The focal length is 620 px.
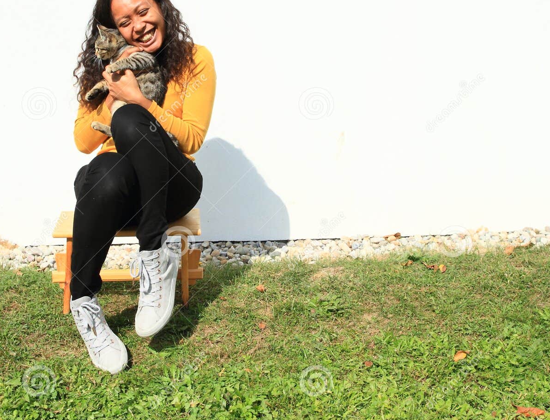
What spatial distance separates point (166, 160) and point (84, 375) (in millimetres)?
1056

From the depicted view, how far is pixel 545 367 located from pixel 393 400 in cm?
77

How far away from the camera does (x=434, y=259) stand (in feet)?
13.6

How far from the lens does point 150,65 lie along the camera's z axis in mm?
3132

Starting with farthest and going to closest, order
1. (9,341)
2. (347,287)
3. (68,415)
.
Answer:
(347,287) > (9,341) > (68,415)

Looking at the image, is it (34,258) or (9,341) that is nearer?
(9,341)

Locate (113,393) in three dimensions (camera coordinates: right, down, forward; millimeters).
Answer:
(-708, 801, 2736)

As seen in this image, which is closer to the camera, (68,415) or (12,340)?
(68,415)

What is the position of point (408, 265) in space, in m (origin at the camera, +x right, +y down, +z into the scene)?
(0.86, 0.35, 4.06)

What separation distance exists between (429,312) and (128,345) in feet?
5.23

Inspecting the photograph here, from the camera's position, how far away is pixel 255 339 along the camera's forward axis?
3.19m

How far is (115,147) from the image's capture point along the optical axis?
3.18m

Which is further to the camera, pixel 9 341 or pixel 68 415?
pixel 9 341

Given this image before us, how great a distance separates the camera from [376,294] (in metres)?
3.59

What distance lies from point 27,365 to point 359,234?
9.00 ft

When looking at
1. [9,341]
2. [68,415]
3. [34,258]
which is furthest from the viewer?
[34,258]

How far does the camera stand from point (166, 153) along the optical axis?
2.89 m

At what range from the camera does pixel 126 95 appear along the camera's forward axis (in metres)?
3.00

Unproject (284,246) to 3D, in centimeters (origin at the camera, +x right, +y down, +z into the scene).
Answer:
(7, 28, 481)

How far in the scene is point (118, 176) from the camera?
275 centimetres

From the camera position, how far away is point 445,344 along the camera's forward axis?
308 cm

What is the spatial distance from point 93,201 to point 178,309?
97 cm

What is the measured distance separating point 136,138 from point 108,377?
3.59ft
